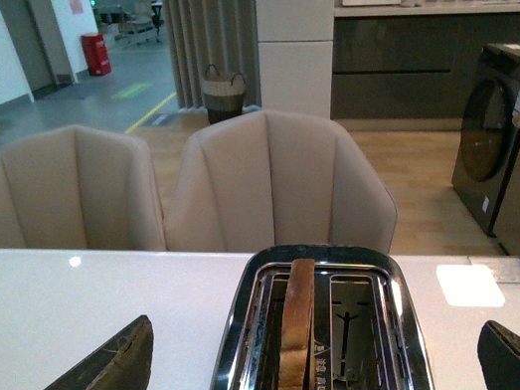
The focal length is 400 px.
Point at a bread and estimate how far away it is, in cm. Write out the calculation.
Position in the image: (298, 297)
Edge pixels: (282, 334), (310, 336)
Apparent size = √((310 − 282)² + (336 − 334)²) = 28 px
True size ≈ 2.0 cm
Distance from the camera = focal length × true size / apparent size = 400 × 2.0 / 28 = 28.6 cm
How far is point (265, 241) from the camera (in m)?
0.94
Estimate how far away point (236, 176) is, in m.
0.88
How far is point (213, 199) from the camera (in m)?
0.86
